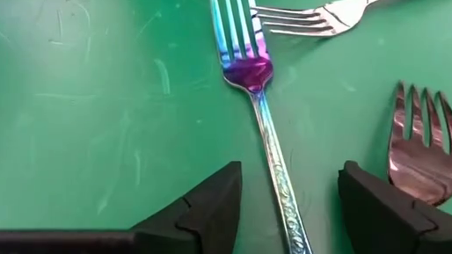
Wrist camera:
<question>If objects in the photo were listed from top to bottom, which of the cream-handled fork at (364, 2) or the iridescent blue-rainbow fork at (258, 111) would come earlier?
Options: the iridescent blue-rainbow fork | the cream-handled fork</question>
<answer>the cream-handled fork</answer>
<question>Moving your eyes upward from the bottom of the picture, which do you hit first: the iridescent blue-rainbow fork at (258, 111) or the cream-handled fork at (364, 2)?
Options: the iridescent blue-rainbow fork | the cream-handled fork</question>
<answer>the iridescent blue-rainbow fork</answer>
